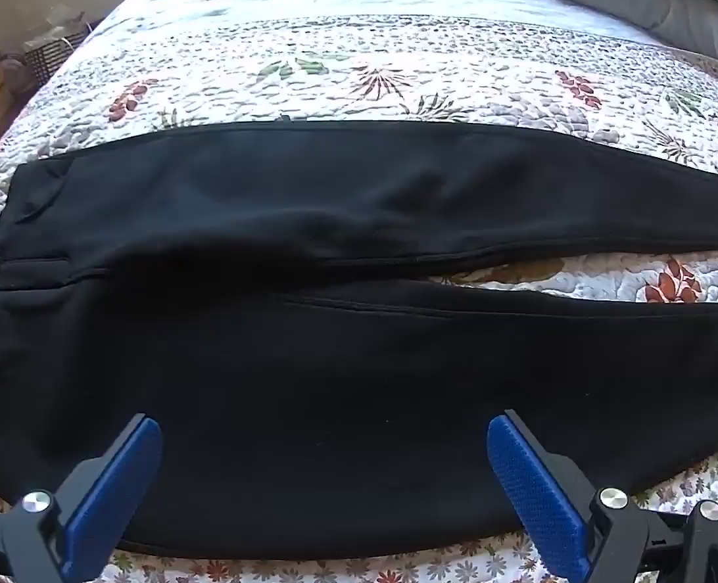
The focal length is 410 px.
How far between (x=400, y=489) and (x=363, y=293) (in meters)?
0.129

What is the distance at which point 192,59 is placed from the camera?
0.494 m

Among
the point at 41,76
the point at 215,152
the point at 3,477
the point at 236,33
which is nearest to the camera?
the point at 3,477

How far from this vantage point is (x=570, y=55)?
1.671 ft

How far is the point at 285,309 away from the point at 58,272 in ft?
0.657

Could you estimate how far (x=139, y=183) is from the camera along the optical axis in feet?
1.082

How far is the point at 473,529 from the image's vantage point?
0.656ft

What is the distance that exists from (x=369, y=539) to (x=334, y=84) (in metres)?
0.452

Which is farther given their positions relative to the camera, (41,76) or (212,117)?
(41,76)

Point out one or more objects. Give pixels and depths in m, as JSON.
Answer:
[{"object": "black pants", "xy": [325, 325], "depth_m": 0.257}]

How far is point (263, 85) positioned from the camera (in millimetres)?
430

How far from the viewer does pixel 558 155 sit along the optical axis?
0.348 metres

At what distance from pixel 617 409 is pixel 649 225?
0.188m

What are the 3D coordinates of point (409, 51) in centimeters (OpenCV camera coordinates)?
(7.7, -33.5, 49.3)

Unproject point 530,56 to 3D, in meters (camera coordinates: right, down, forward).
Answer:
(0.267, -0.353, 0.498)

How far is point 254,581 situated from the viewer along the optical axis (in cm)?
18.7

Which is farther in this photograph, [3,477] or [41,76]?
[41,76]

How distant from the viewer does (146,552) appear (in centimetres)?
19.0
